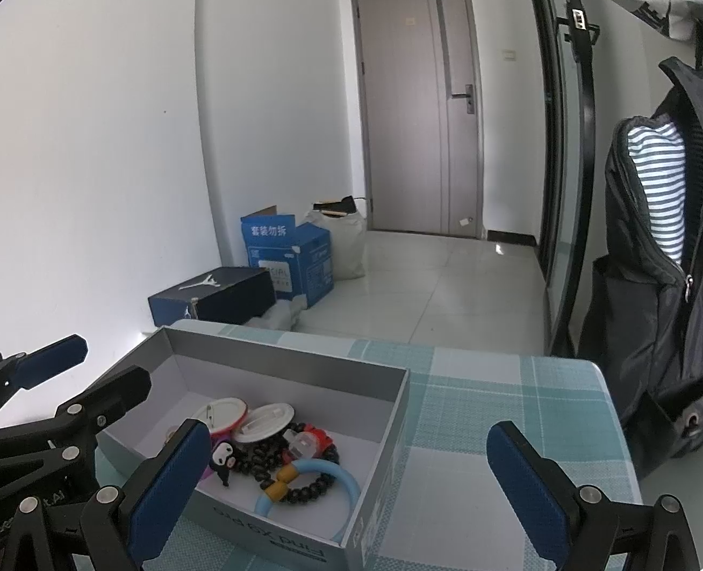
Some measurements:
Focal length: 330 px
<question>Camera distance of the surface at (472,221)?</question>
<answer>214.8 centimeters.</answer>
<question>Camera distance of the teal checked tablecloth near (476,411)?</question>
<answer>20.3 centimeters.</answer>
<question>Camera distance of the grey open box near (288,545)?</question>
<answer>9.1 centimeters.</answer>
<question>Camera distance of the surface at (425,406)?</question>
<answer>21.4 centimeters.</answer>
<question>Camera distance of the surface at (298,217)?</question>
<answer>173.5 centimeters.</answer>
<question>Camera distance of the surface at (473,214)?</question>
<answer>212.6 centimeters.</answer>
<question>How far back from the lens is the surface at (411,334)?</question>
<answer>110.7 centimeters.</answer>
<question>How far away from the viewer does the surface at (325,103) sit?</question>
<answer>186.0 centimeters.</answer>
